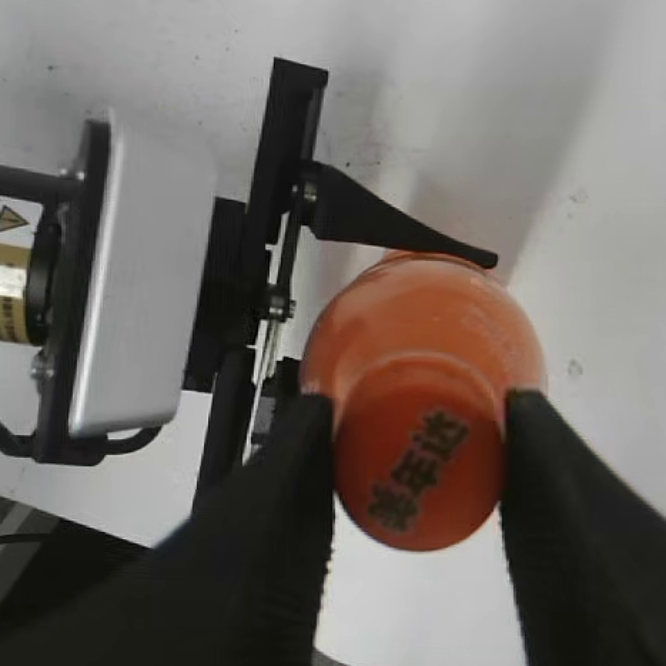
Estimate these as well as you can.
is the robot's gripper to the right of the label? yes
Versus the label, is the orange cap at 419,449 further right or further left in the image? right
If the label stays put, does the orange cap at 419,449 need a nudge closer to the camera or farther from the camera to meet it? farther
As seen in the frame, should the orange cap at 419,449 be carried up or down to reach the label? up
